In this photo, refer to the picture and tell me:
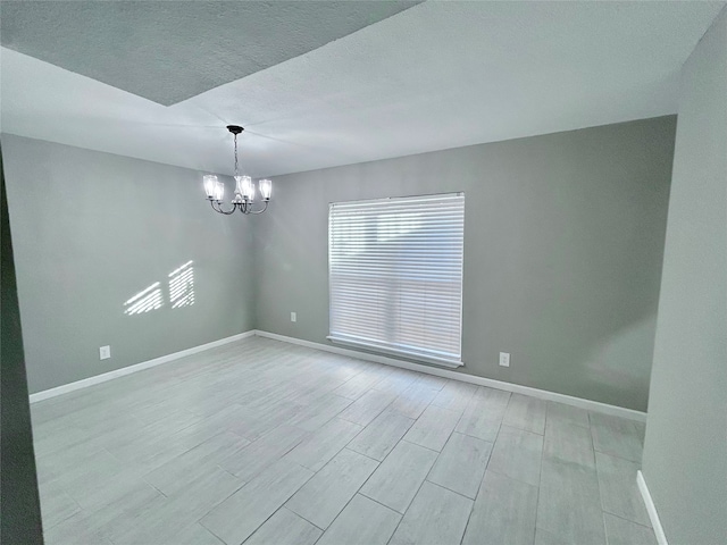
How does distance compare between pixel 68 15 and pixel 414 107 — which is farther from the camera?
pixel 414 107

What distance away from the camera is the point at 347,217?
3.81 metres

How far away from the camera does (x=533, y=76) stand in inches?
69.9

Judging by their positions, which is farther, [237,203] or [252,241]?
[252,241]

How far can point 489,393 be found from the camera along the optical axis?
9.64 ft

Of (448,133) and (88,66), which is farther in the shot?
(448,133)

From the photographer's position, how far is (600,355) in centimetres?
257

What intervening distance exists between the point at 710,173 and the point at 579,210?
4.29 ft

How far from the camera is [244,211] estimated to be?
2922 millimetres

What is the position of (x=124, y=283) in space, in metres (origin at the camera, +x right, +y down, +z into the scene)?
(-2.57, 0.12, 3.35)

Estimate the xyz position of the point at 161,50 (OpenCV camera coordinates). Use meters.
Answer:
(-0.78, -0.86, 1.20)

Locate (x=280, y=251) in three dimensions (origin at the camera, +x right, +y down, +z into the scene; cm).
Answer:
(-118, -30, 441)

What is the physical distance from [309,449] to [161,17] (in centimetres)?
236

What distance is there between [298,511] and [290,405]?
1087 mm

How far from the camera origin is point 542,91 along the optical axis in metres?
1.95

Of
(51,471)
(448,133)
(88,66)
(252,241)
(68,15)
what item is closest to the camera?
(68,15)

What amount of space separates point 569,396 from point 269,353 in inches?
128

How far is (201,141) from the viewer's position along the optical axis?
284 centimetres

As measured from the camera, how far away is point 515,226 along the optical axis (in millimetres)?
2850

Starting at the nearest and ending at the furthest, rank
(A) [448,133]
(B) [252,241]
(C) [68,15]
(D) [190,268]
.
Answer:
(C) [68,15], (A) [448,133], (D) [190,268], (B) [252,241]

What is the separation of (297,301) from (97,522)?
2893mm

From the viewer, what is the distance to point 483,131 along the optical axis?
2615mm

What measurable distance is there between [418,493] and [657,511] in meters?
1.18
